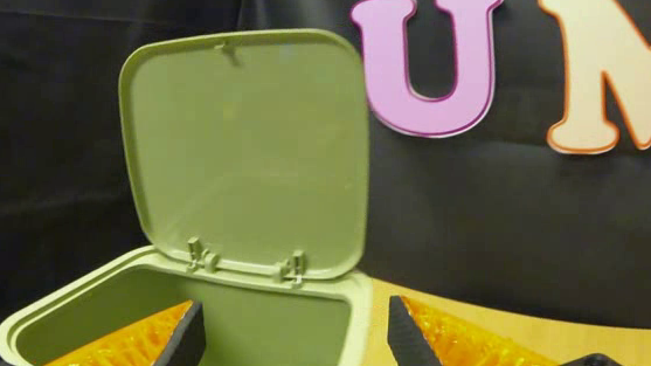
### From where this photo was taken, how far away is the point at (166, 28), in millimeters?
approximately 794 millimeters

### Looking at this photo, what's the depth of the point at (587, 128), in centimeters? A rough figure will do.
approximately 46 centimeters

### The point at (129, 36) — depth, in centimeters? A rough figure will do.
approximately 75 centimeters

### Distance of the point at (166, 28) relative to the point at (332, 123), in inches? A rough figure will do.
approximately 31 inches

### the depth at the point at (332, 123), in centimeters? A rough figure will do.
approximately 22 centimeters

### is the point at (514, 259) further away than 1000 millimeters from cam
no

